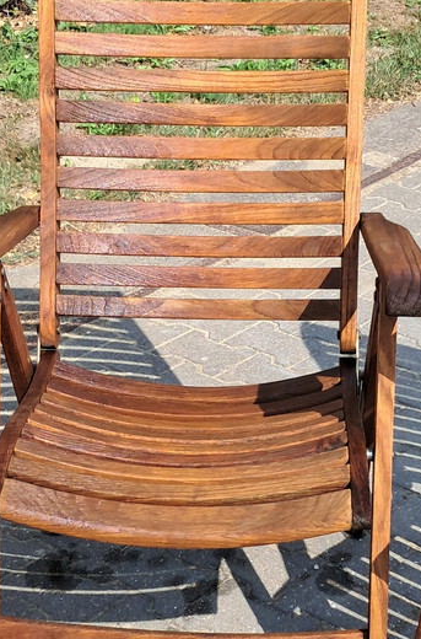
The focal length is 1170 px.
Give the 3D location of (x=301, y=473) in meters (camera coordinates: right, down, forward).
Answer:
(0.18, 0.30, 2.27)

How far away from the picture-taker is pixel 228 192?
2952 millimetres

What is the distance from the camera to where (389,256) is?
2.34m

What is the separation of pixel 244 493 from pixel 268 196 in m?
3.08

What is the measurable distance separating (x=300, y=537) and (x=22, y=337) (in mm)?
920

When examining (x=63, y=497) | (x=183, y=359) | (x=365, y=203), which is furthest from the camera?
(x=365, y=203)

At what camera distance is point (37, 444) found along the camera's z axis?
2.37 m

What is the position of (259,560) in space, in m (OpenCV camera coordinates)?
(0.13, 0.62, 2.99)

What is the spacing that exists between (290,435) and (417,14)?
5.68 metres

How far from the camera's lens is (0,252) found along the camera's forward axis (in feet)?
8.06

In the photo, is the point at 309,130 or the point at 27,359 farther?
the point at 309,130

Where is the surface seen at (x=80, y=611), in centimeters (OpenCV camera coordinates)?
(-32, 71, 281)

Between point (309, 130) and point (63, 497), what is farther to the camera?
point (309, 130)

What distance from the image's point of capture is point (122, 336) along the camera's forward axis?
4092mm

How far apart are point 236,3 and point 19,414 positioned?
1.18 metres

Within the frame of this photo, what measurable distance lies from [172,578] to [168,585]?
1.2 inches

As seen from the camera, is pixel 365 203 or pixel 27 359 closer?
pixel 27 359

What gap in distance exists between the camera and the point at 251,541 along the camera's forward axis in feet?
6.90

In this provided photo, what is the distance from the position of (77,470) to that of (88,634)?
12.6 inches

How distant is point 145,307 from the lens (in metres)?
2.92

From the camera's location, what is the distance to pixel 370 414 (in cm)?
266

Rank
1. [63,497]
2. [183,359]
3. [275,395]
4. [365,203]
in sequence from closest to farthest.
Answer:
[63,497]
[275,395]
[183,359]
[365,203]

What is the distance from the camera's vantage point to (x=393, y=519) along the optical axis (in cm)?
313
